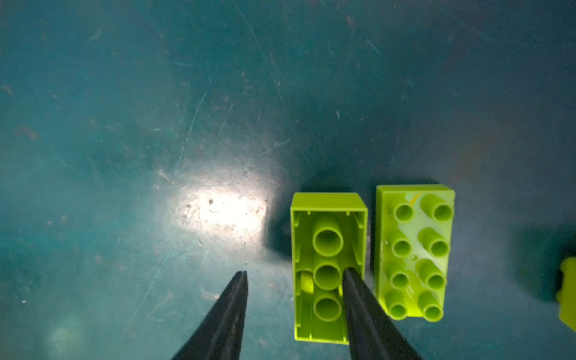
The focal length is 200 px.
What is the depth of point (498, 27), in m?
0.085
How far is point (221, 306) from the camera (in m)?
0.070
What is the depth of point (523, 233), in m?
0.100
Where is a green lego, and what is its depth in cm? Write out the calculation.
Pixel: (328, 216)
Endpoints: (329, 193), (329, 342)
Span in pixels = 342 − 193 = 149 px
True span ≈ 7.0 cm
Distance = focal length × true span / span in pixels = 200 × 7.0 / 149 = 9.4 cm
